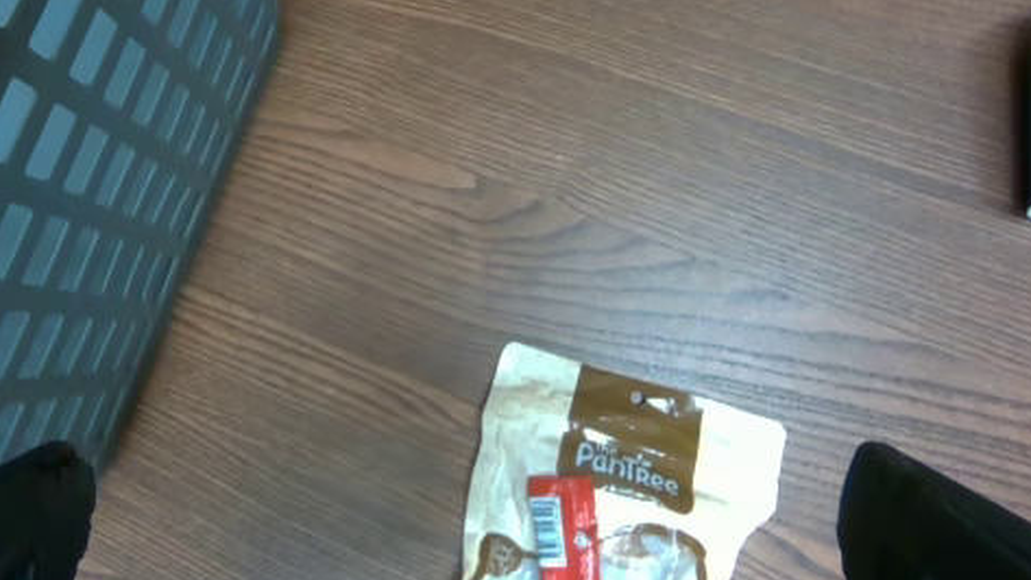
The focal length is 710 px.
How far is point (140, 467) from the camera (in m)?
0.40
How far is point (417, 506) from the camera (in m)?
0.39
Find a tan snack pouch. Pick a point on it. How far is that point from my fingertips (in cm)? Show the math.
Where the fingertips would meet: at (447, 483), depth: about 9.5 cm
Tan snack pouch: at (628, 469), depth: about 36.0 cm
Forward = object depth - fingertip depth = 36.0 - 9.5 = 26.5 cm
Right of the fingertips: about 9.0 cm
Down from the fingertips: about 8.7 cm
Straight-line distance = sqrt(forward^2 + right^2 + down^2) = sqrt(26.5^2 + 9.0^2 + 8.7^2) = 29.3 cm
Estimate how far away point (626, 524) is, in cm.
35.0
